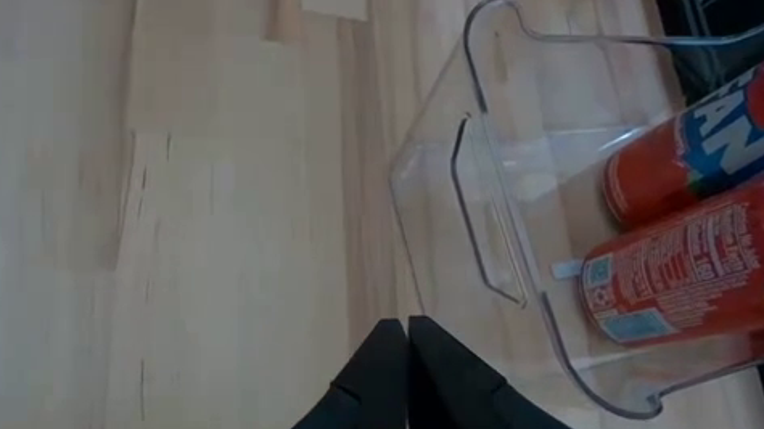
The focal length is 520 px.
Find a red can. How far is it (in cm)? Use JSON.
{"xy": [734, 269], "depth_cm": 21.6}
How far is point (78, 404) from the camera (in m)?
0.224
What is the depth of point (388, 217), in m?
0.293
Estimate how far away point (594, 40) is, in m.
0.378
